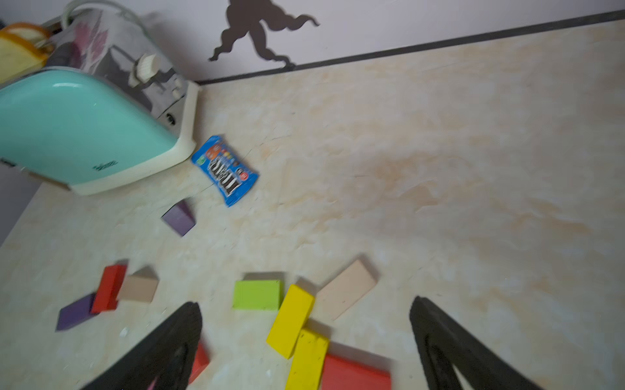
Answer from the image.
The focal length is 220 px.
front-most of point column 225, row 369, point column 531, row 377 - point column 531, row 377
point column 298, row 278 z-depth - 0.267 metres
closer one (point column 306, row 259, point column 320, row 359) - point column 320, row 359
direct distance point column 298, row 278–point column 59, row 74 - 0.372 metres
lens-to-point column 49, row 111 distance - 0.287 metres
